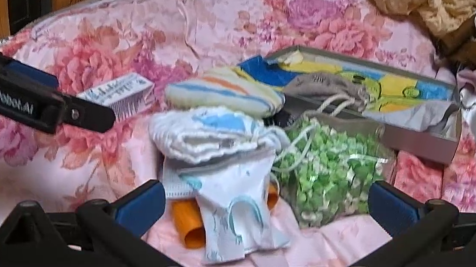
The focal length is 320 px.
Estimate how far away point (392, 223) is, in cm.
10.5
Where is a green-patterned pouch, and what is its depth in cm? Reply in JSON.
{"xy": [326, 164], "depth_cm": 30.8}
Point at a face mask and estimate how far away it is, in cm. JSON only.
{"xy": [233, 215], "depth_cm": 22.6}
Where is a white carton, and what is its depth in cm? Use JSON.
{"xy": [117, 93], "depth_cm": 39.1}
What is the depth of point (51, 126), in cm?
12.7
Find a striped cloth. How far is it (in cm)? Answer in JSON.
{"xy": [220, 96], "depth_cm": 31.2}
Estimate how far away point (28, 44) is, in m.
0.36
